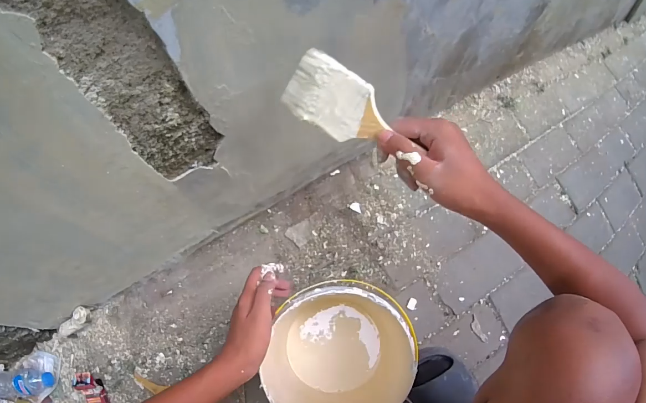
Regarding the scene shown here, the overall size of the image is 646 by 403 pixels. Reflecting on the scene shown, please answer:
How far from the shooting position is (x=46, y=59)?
17.4 cm

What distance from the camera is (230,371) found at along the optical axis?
1.092ft

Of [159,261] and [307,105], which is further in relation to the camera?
[159,261]

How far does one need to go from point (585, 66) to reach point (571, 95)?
16.3 cm

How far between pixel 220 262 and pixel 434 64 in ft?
1.72

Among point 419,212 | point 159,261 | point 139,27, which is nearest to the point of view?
point 139,27

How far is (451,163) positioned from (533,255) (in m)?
0.12

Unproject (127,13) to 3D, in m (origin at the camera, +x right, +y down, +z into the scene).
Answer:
(-0.143, -0.148, 0.200)

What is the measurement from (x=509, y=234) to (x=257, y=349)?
0.965ft

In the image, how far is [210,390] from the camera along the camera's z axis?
12.26 inches

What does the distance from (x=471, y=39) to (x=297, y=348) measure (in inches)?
24.08

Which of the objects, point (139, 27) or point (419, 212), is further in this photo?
point (419, 212)

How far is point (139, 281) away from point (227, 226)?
0.22 meters

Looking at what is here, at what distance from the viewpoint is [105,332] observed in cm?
55.1

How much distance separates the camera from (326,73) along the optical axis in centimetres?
31.6

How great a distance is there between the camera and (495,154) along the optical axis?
2.181ft

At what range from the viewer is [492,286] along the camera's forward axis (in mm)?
591

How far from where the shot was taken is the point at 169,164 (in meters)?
0.38

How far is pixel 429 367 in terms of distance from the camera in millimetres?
522

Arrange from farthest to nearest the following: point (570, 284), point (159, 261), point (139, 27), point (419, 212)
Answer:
point (419, 212) → point (159, 261) → point (570, 284) → point (139, 27)

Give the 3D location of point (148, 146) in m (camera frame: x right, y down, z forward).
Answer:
(-0.187, -0.063, 0.332)

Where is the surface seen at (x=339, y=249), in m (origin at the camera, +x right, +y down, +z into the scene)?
(0.031, 0.087, 0.623)
